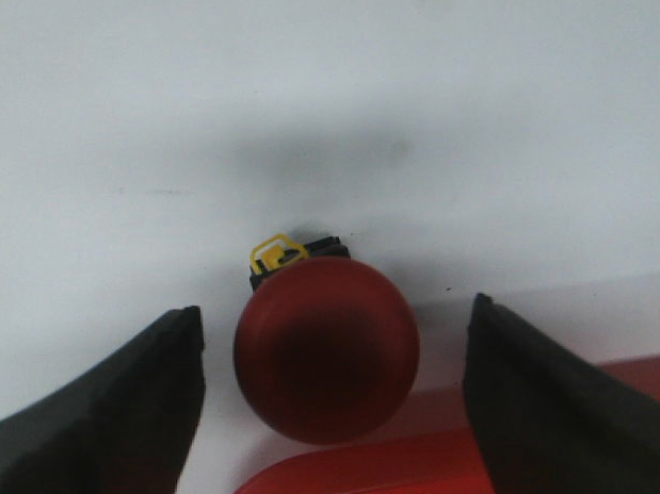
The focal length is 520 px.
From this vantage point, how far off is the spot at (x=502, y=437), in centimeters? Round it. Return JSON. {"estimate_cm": 10}
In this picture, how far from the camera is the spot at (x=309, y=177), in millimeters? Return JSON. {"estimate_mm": 182}
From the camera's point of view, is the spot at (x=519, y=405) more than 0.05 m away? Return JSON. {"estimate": true}
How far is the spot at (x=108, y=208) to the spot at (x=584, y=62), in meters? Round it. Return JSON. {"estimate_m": 0.18}
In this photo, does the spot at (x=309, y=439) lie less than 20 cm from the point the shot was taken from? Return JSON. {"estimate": true}
